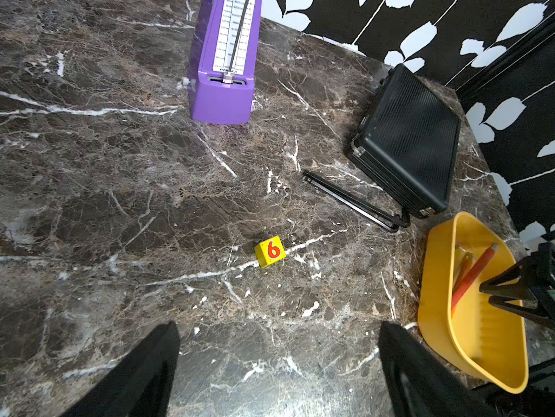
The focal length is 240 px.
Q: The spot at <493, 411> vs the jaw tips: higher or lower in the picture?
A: In the picture, the spot at <493, 411> appears lower than the jaw tips.
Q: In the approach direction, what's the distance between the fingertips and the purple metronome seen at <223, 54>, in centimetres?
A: 28.3 cm along the approach axis.
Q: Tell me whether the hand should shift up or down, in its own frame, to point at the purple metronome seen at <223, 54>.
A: It's up.
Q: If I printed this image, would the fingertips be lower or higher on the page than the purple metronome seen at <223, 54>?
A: The fingertips are lower in the image.
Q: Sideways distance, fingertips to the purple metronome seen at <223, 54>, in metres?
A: Approximately 0.076 m to the left.
